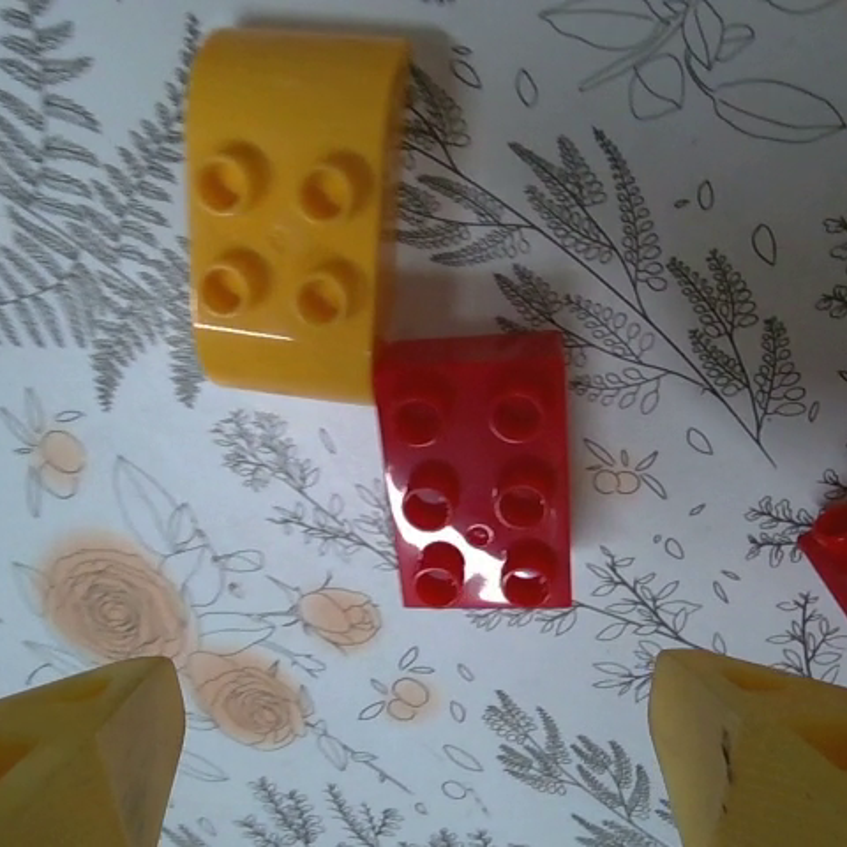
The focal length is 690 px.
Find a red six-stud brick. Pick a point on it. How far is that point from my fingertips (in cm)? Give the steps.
Where the fingertips would meet: at (416, 685), depth ≈ 9.3 cm
Red six-stud brick: at (473, 466), depth ≈ 11.7 cm
Forward = object depth - fingertip depth = 11.7 - 9.3 = 2.4 cm
Right of the fingertips ≈ 1.0 cm
Down from the fingertips ≈ -2.8 cm
Total distance = √(forward² + right² + down²) = √(2.4² + 1.0² + (-2.8)²) = 3.8 cm
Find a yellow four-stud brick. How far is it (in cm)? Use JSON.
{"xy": [292, 212], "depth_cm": 10.7}
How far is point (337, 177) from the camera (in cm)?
10.1
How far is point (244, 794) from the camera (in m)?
0.187
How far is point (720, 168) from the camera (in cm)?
11.2
